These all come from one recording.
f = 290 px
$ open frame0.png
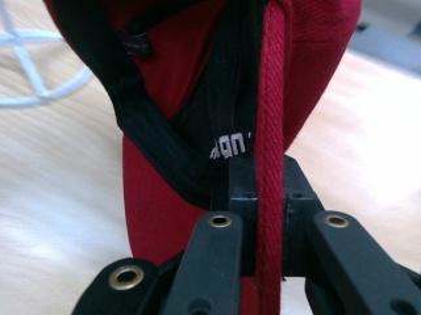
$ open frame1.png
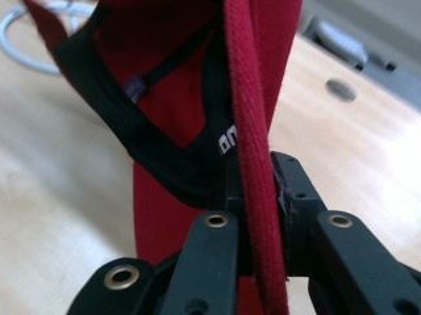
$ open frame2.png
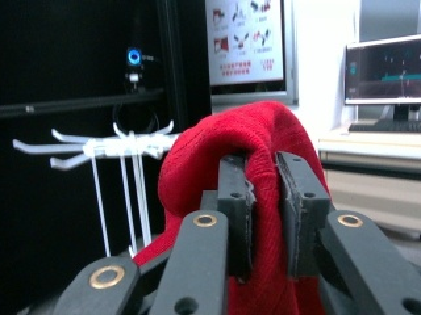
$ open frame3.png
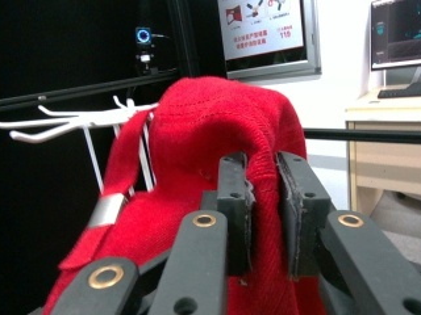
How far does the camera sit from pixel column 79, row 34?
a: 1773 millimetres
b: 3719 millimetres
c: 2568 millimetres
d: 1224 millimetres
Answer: d
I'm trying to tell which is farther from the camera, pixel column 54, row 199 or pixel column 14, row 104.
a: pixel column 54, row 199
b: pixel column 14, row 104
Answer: a
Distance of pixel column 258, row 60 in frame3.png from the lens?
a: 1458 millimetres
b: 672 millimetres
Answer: a
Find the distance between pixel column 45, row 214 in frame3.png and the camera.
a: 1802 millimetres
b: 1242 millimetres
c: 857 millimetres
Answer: b
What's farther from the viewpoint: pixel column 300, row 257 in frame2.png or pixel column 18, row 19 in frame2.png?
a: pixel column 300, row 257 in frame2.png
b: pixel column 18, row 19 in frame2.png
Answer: b
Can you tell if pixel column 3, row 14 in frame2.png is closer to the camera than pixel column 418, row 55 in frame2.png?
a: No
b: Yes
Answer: b
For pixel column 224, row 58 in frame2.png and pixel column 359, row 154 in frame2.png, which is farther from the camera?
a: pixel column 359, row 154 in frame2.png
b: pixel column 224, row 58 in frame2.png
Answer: b
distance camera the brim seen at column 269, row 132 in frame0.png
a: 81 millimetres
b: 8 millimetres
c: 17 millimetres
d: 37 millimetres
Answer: a
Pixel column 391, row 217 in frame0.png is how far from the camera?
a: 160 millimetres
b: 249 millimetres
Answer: b
